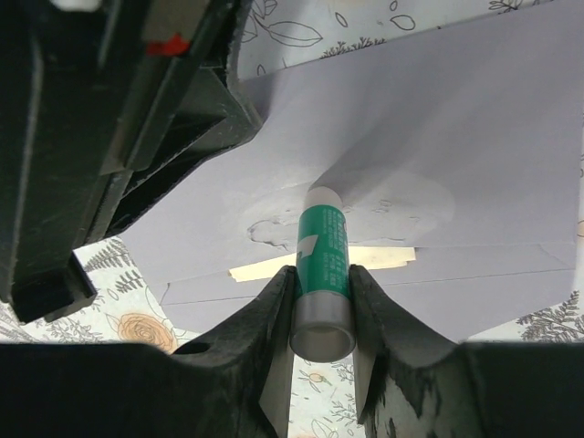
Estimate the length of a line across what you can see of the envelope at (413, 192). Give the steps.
Real size ≈ 22.1 cm
Edge pixels: (135, 259), (580, 152)
Apparent size = √((580 - 135)² + (259 - 152)²) = 458 px
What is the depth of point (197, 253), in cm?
21.1
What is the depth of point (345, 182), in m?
0.174
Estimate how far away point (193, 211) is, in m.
0.197
